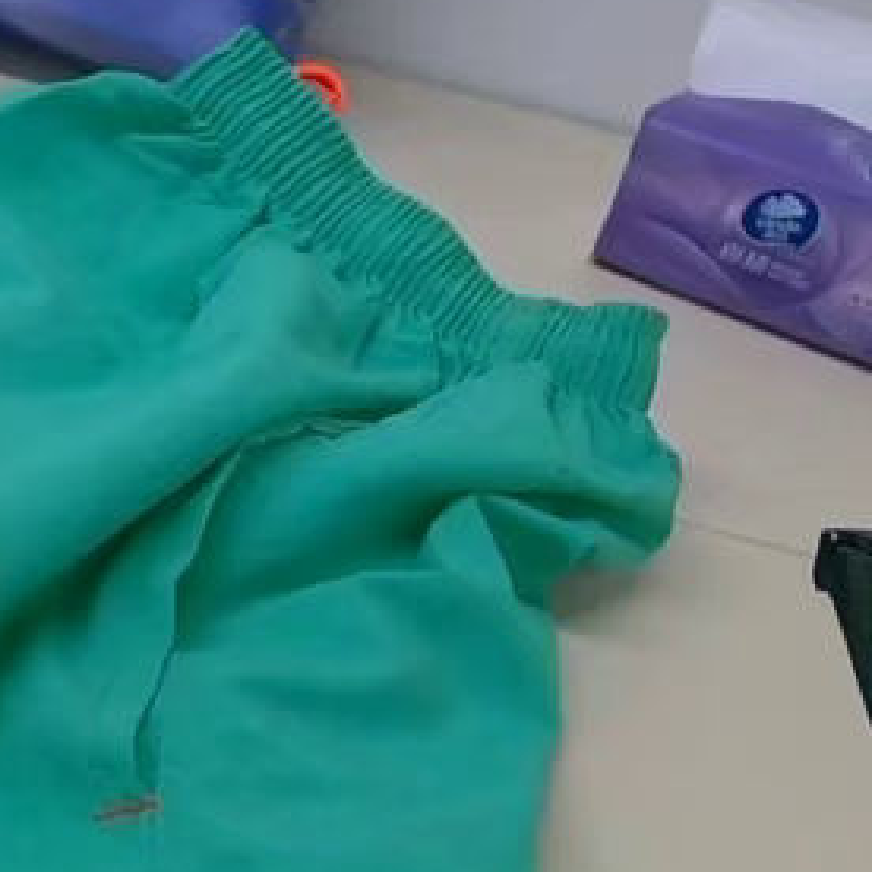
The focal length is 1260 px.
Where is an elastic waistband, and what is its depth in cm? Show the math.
Location: (244, 93)
Opposite edges: (182, 74), (650, 397)
Size in pixels = √((650 − 182)² + (397 − 74)²) = 569 px
True size ≈ 15.6 cm
Distance from the camera = focal length × true size ÷ size in pixels = 1260 × 15.6 ÷ 569 = 34.5 cm
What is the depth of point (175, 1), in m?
0.507
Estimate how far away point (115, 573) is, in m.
0.235
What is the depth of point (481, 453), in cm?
27.5
